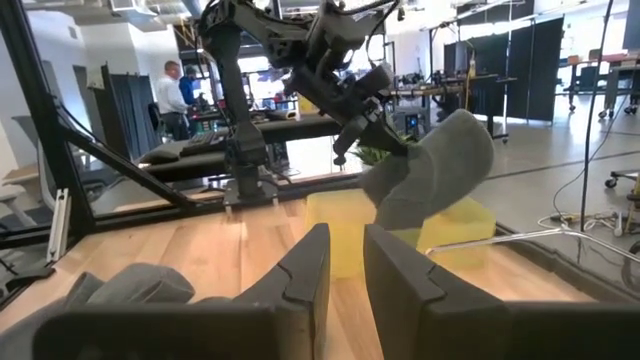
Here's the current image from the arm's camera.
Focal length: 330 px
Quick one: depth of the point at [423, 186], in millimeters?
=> 432 millimeters, roughly.
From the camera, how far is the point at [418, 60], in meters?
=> Approximately 4.963 meters.
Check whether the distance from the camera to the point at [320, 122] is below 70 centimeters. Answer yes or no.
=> no
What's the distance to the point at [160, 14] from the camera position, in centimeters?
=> About 419.9 centimeters.
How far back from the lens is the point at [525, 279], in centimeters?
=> Depth: 39.7 centimeters.
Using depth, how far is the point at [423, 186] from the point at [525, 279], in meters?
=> Estimated: 0.167 meters.
